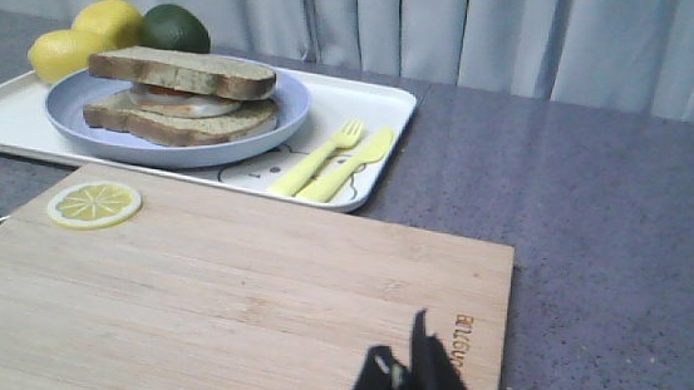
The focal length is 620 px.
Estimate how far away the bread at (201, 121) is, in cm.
52.3
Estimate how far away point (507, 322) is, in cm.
38.8
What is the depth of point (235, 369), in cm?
31.4
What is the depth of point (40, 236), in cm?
39.2
